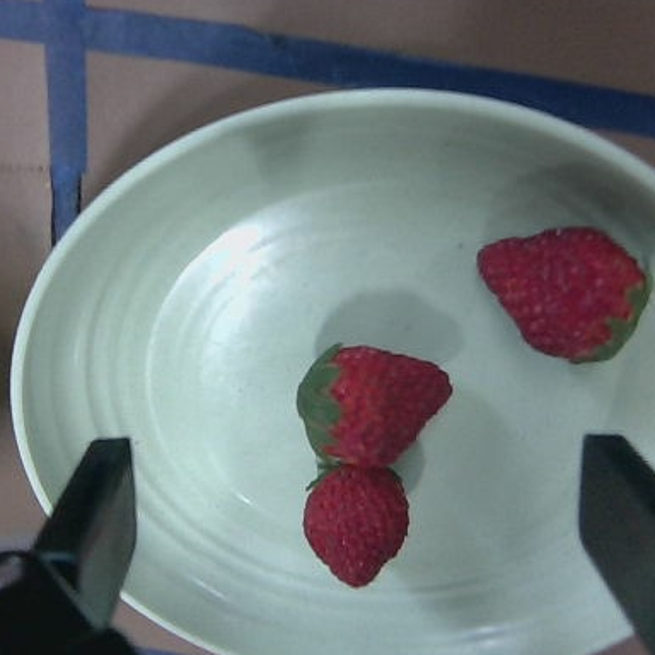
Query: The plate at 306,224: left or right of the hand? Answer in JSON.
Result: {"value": "left"}
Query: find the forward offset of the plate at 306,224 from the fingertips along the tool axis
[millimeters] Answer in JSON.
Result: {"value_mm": 45}
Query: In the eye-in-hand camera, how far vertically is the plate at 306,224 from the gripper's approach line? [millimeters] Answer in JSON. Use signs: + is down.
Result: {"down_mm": -39}
